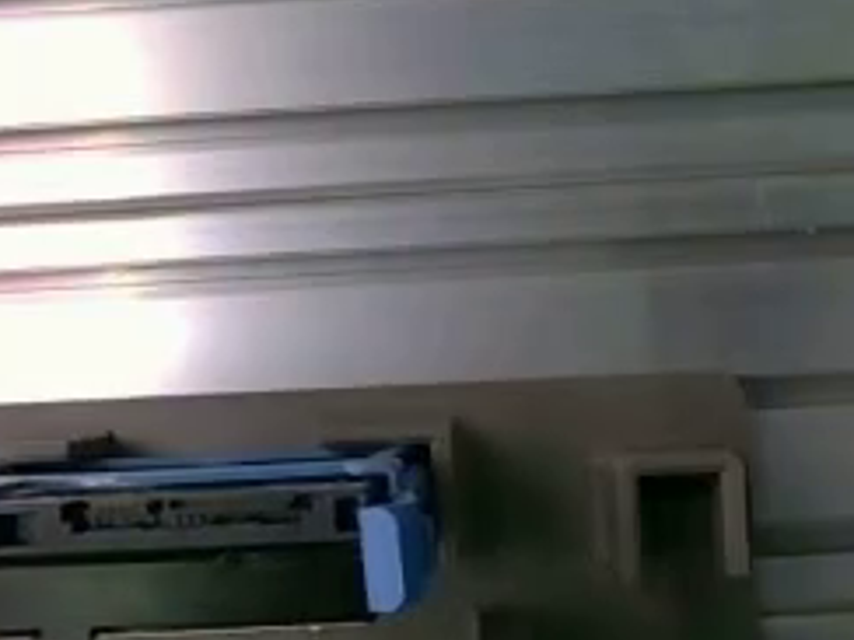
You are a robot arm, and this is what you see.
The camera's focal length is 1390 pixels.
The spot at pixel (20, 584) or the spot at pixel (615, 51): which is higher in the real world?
the spot at pixel (20, 584)
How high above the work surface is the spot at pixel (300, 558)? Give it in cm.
roughly 15.5 cm
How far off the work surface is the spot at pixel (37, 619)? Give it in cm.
roughly 15.5 cm
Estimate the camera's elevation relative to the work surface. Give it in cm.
roughly 37.8 cm
